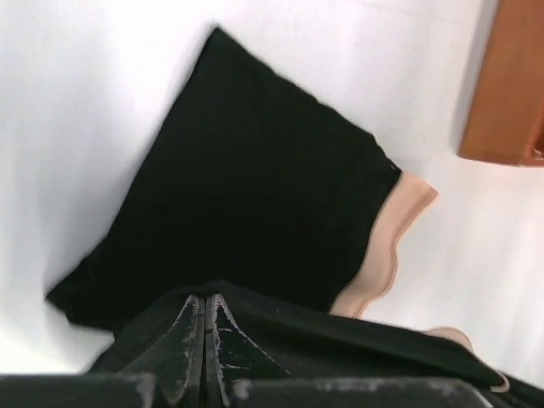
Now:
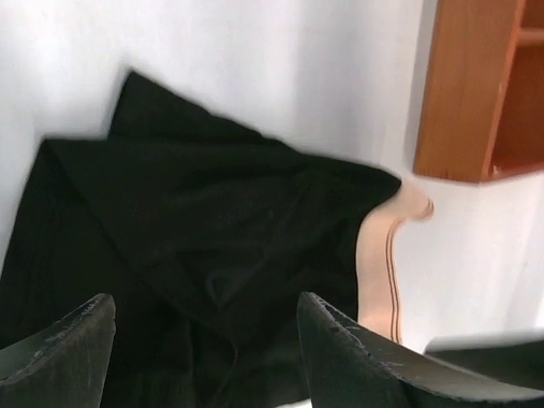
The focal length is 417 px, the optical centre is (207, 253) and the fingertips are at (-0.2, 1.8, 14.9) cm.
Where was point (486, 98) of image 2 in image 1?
[536, 82]
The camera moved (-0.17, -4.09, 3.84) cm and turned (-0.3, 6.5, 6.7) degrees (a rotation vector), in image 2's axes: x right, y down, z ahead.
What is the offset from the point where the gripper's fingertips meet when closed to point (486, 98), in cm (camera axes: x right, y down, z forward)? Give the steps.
Match in image 1: (536, 82)
Lens distortion: small
Without the rotation = (536, 82) rotated by (0.3, -6.5, -6.7) degrees = (446, 60)
Shift in x = 446 - 486 = -40 px
Pixels from centre = 446 - 207 = 239 px
Depth = (focal length * move right - pixels from centre * move ahead) / shift = (417 * (-0.17) - 239 * 3.84) / (-40) = (-70.89 - 917.76) / (-40) = -988.65 / (-40) = 24.7 cm
Right of the camera ~ 16.9 cm
Down from the camera ~ -9.3 cm
From the fingertips = (right, down, depth) - fingertips = (16.9, -9.3, 24.7) - (-0.2, 1.8, 14.9) = (17.1, -11.1, 9.8) cm
Would the fingertips close on that exact spot? no
